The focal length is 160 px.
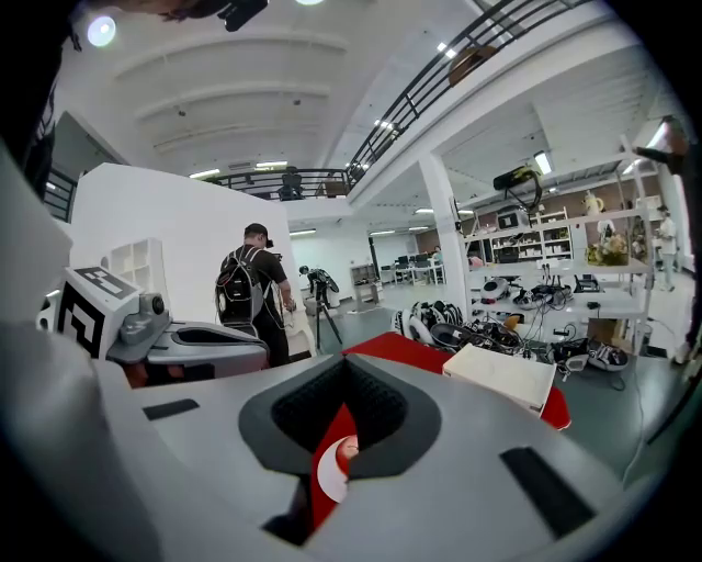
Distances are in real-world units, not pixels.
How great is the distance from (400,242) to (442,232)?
4054mm

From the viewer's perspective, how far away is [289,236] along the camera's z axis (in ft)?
6.876

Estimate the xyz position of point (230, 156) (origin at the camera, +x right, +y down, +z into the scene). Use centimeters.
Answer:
(-431.7, -433.8, 449.0)

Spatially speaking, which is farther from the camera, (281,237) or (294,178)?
(294,178)

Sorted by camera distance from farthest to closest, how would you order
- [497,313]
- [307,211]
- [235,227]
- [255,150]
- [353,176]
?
1. [255,150]
2. [353,176]
3. [307,211]
4. [497,313]
5. [235,227]

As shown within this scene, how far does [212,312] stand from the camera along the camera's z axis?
5.637 ft

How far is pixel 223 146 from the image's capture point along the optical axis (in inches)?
152.89

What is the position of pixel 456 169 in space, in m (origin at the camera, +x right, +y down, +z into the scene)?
(2.198, -2.167, 2.704)

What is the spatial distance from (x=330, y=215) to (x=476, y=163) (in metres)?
3.344

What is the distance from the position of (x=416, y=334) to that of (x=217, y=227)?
276.8 cm

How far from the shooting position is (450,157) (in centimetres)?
226.1

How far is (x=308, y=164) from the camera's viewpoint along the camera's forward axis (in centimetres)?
600.6

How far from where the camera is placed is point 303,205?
351.0 cm

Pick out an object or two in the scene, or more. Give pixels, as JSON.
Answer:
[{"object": "plate", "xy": [327, 475]}]

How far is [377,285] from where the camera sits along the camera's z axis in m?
5.162

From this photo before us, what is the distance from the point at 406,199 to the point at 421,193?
1.453ft

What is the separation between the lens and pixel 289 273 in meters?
2.074
